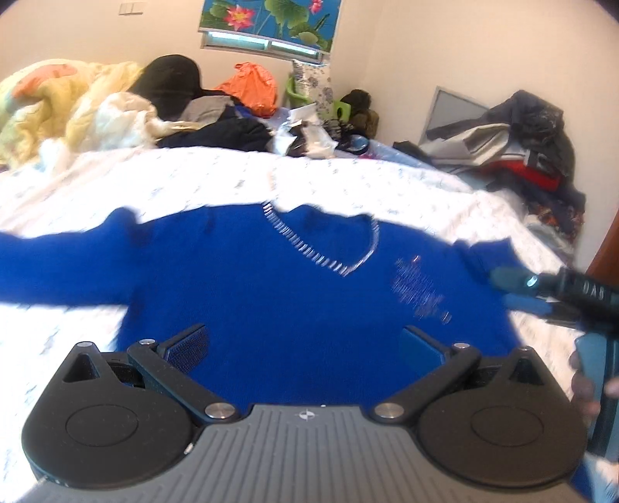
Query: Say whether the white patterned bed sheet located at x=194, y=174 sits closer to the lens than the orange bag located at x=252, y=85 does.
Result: yes
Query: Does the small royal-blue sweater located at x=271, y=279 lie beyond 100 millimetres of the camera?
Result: yes
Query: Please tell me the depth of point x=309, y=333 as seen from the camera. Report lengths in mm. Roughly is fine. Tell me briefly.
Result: Estimated at 231 millimetres.
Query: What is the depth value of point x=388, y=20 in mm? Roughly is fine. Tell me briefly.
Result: It's roughly 2036 millimetres from the lens.
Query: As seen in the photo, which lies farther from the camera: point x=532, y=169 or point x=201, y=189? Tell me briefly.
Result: The farther one is point x=532, y=169.
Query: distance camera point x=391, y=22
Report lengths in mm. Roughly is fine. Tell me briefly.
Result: 2026 millimetres from the camera.
